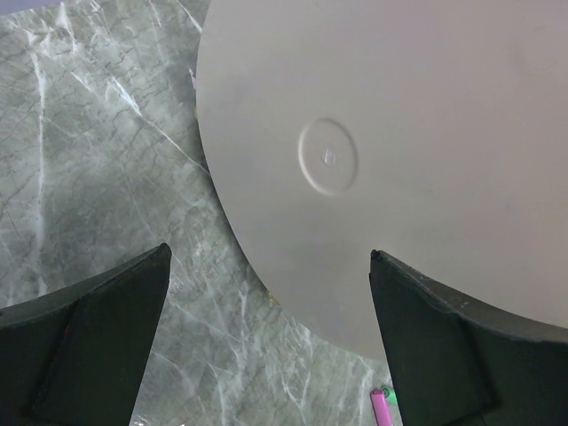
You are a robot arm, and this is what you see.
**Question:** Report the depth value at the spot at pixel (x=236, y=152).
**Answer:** 221 mm

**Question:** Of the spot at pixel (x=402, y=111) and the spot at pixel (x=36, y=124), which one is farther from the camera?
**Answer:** the spot at pixel (x=36, y=124)

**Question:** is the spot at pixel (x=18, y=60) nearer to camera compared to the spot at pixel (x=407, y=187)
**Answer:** no

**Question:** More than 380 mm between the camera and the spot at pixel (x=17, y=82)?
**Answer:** no

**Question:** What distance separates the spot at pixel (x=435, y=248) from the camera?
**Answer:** 138 mm

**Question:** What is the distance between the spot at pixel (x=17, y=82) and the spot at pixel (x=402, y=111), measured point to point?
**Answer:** 227 mm

